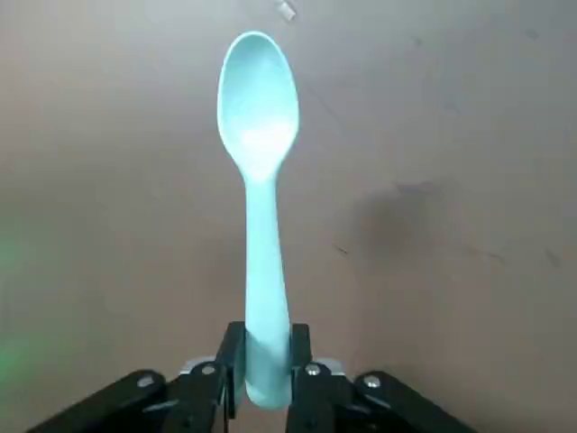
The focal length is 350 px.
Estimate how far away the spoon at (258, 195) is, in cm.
13.9
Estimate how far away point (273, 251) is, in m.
0.141
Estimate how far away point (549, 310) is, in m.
0.189
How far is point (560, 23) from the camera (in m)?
0.174
